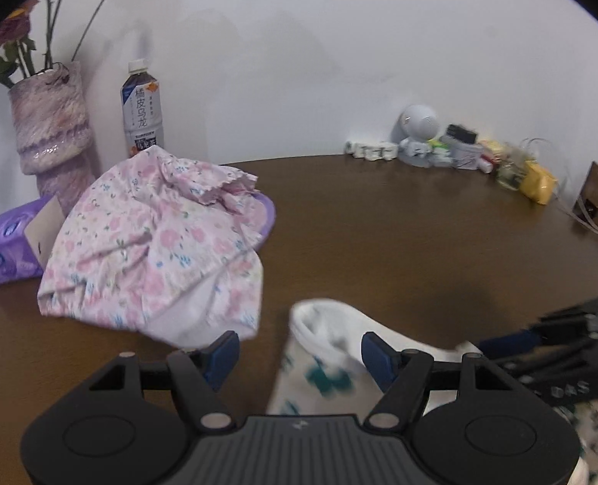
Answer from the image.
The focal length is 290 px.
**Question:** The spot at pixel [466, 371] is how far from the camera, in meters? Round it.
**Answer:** Approx. 0.08 m

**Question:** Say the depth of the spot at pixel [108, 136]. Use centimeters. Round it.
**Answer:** Approx. 40 cm

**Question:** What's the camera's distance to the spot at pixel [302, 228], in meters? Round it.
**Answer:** Approx. 0.35 m

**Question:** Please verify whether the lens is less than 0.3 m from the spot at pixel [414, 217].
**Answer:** No

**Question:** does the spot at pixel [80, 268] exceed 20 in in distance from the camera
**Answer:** No

